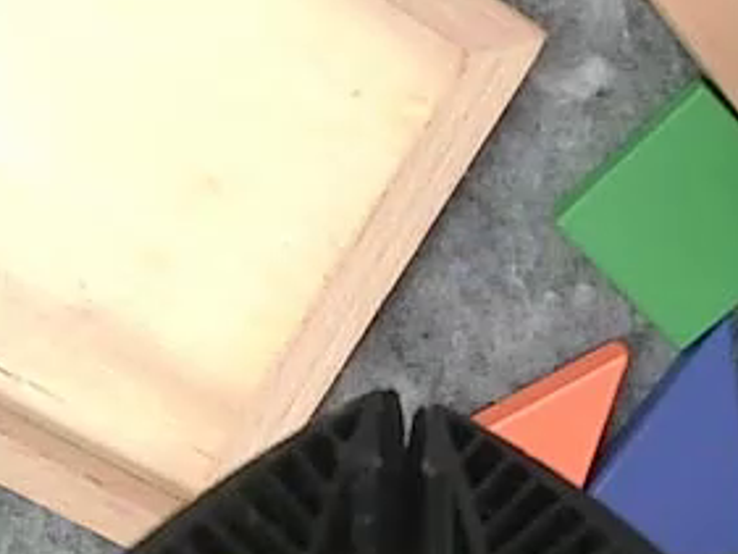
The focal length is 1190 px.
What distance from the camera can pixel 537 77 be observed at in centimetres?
21.6

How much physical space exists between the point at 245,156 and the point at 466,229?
0.142 feet

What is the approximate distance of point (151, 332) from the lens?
229 mm

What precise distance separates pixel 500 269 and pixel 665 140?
0.040m

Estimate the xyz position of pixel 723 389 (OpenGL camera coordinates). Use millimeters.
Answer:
(68, -22, -226)

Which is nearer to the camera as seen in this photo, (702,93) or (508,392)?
(702,93)

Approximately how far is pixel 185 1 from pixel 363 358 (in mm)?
75

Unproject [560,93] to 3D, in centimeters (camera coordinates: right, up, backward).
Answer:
(3.5, 3.4, -21.7)

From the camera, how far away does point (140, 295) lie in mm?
227

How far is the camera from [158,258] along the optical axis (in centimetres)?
22.5

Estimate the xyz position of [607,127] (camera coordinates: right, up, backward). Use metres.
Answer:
(0.044, 0.028, -0.218)

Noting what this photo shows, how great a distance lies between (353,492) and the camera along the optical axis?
119mm

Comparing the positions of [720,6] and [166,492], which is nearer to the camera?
[720,6]

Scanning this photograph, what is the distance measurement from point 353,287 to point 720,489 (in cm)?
8.3

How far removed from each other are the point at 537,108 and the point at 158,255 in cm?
7.5

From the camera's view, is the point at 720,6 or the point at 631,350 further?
the point at 631,350

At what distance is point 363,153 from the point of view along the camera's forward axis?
21.8 cm

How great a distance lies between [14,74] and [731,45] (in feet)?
0.419

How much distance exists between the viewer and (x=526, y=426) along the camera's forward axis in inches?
8.98

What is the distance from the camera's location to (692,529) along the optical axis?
23.3 cm

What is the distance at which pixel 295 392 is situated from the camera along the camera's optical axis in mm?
224
